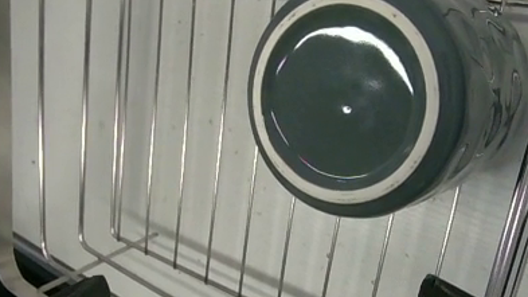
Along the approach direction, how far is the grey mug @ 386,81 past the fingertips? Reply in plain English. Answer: The along-axis distance from the fingertips to the grey mug @ 386,81 works out to 5.3 centimetres.
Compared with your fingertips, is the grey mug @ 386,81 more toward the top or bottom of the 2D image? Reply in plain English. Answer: The grey mug @ 386,81 is nearer the top of the 2D image than the fingertips.
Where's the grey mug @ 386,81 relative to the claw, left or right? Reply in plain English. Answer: From the hand's current position, the grey mug @ 386,81 is to the right.
